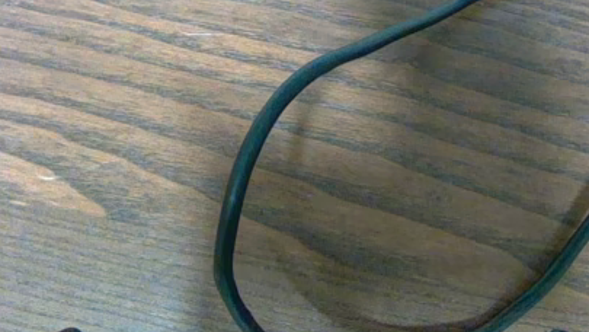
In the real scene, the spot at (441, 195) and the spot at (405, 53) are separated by 0.050 metres, point to point.
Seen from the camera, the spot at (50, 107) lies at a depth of 0.170 metres.
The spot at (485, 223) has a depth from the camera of 0.147 metres.
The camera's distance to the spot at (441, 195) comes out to 0.150 metres.
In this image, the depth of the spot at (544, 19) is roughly 0.160 metres.
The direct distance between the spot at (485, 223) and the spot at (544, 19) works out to 0.074 metres.
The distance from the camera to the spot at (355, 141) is 0.157 metres.
